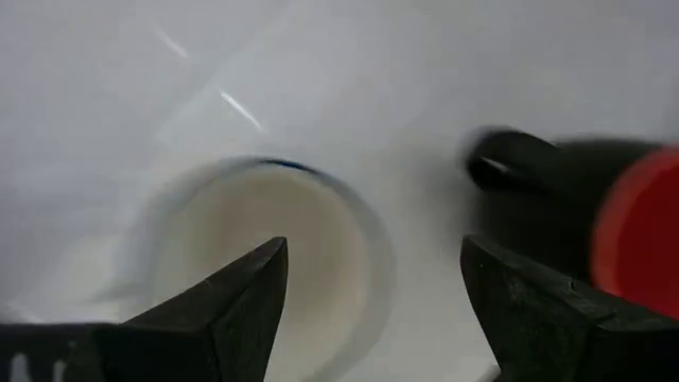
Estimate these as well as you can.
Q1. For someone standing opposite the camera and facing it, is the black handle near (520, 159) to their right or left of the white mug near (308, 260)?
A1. left

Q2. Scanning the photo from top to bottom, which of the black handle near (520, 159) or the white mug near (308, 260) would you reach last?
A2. the white mug

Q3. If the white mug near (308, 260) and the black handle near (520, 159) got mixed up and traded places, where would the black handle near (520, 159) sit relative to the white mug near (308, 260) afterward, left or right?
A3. left

